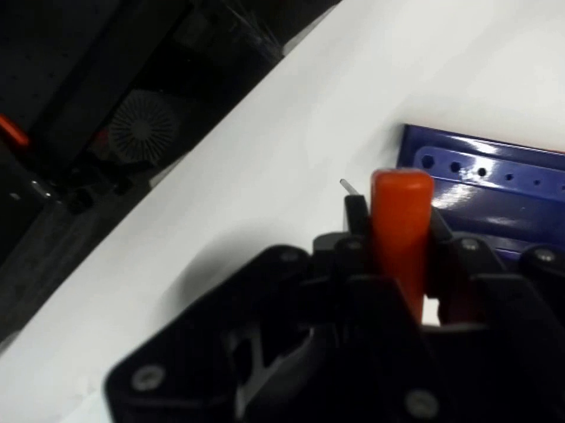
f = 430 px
> The handle at (402, 222) vs point (446, 75), which is nearer the lens? Return JSON.
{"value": "handle at (402, 222)"}
> Measure the straight-line distance from point (446, 75) to the handle at (402, 222). I need it in metres. Return JSON.
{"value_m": 0.311}
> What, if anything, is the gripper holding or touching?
The gripper is holding an orange-red object that resembles a handle.
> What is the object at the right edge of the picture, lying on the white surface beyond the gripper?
A blue object with a row of holes
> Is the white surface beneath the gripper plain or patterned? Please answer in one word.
Plain
